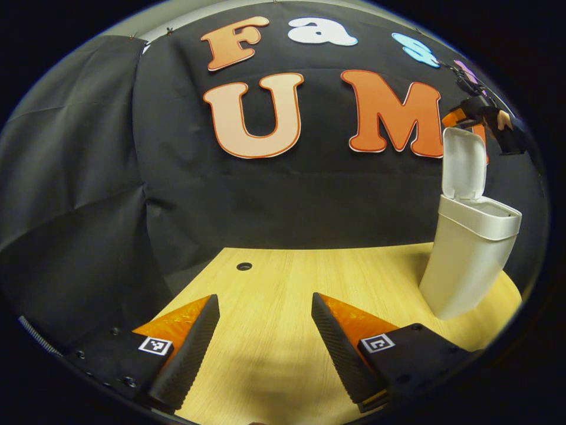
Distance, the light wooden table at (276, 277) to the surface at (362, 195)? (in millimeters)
409 mm.

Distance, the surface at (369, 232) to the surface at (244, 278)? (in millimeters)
478 mm.

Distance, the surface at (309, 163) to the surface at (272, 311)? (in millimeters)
484 mm.

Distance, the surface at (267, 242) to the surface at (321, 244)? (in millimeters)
205 mm.

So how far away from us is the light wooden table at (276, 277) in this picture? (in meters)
0.554 m.

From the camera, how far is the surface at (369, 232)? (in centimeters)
64.6 cm.

